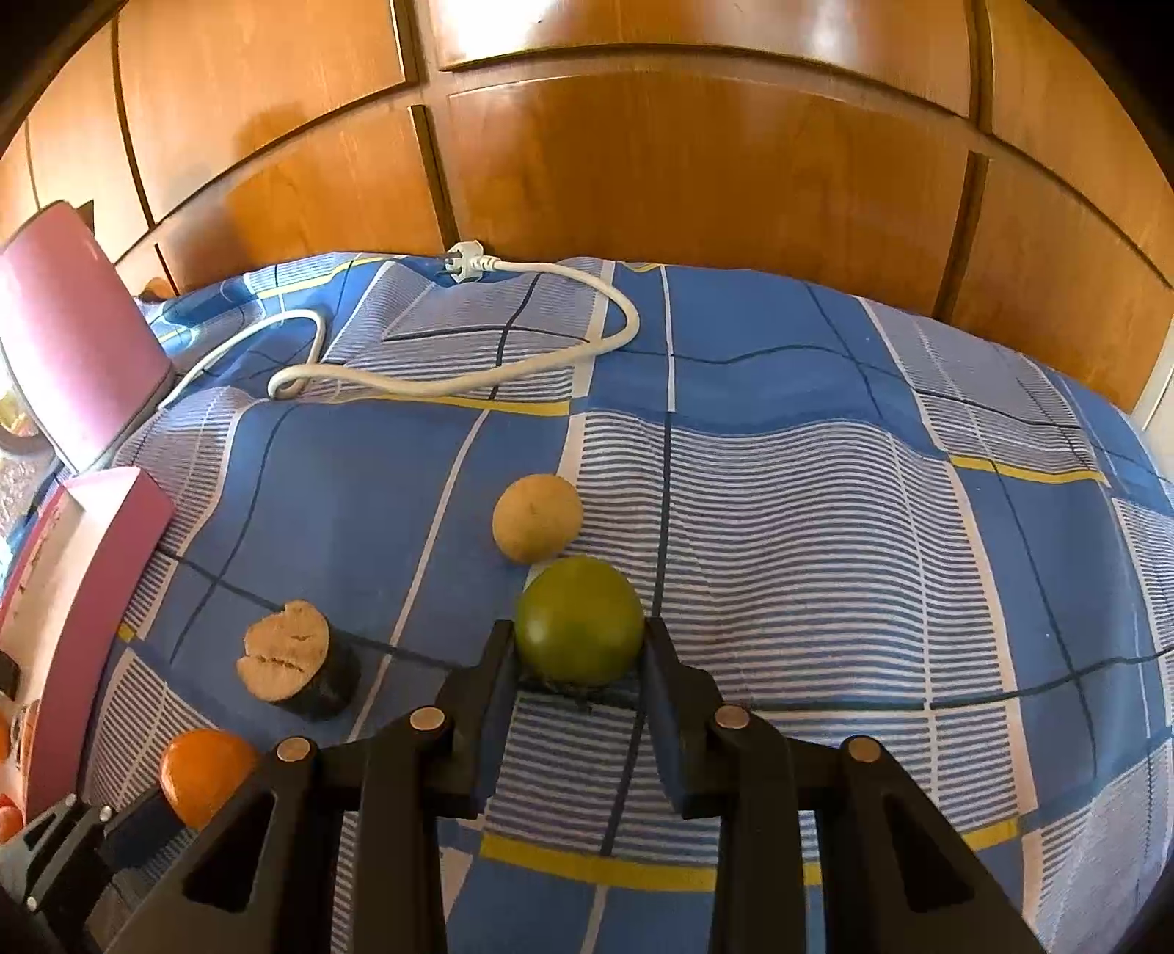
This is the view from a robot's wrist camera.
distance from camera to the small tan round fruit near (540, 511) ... 131 mm
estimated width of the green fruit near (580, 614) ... 31 mm
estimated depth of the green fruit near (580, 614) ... 101 mm
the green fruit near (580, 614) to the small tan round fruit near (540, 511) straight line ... 40 mm
